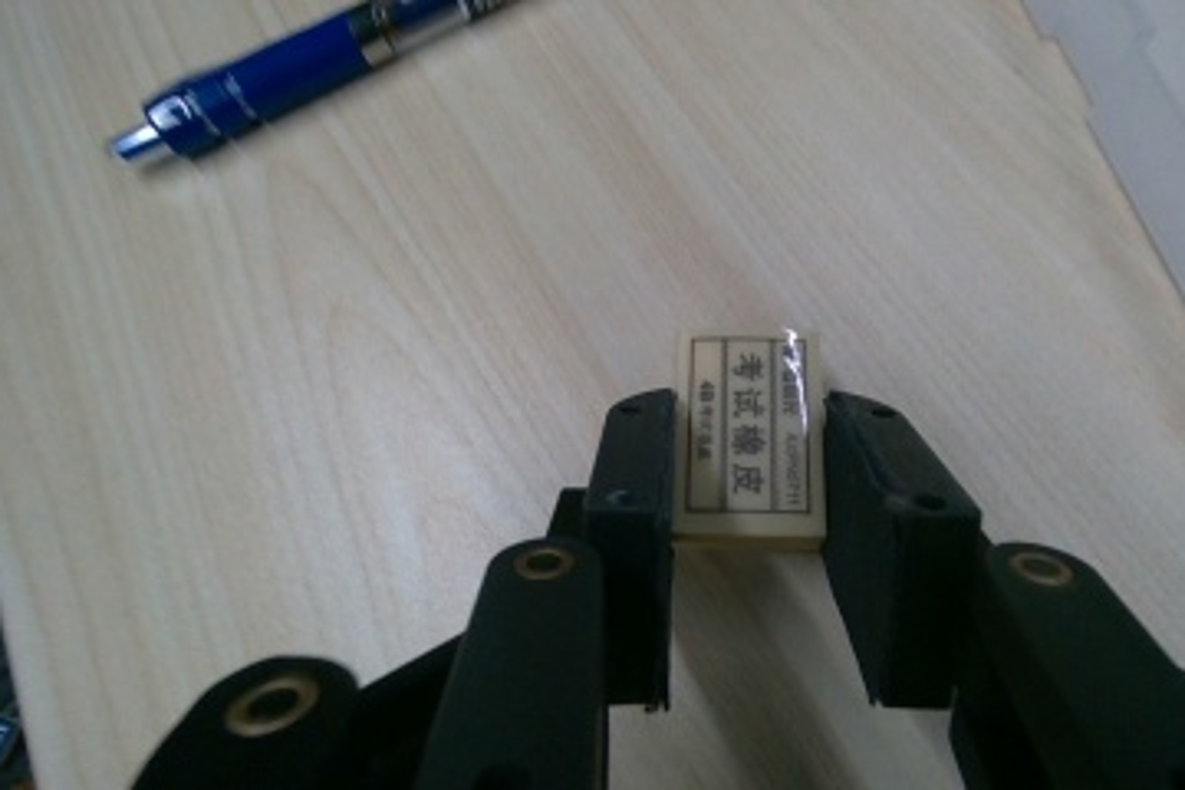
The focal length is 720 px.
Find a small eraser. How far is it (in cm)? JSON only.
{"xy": [748, 495], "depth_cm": 8.6}
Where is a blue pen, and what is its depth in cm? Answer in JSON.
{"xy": [238, 93], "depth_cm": 14.5}
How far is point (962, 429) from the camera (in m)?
0.12
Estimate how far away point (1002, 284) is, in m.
0.13
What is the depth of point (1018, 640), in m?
0.06
